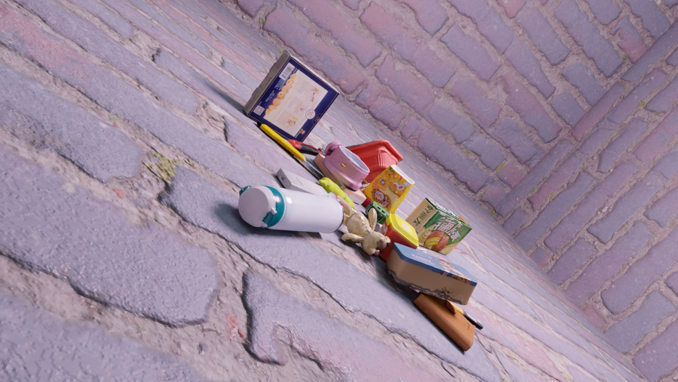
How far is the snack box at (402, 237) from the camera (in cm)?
102.8
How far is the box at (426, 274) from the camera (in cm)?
95.4
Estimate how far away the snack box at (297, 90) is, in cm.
122.8
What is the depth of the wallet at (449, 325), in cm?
94.8
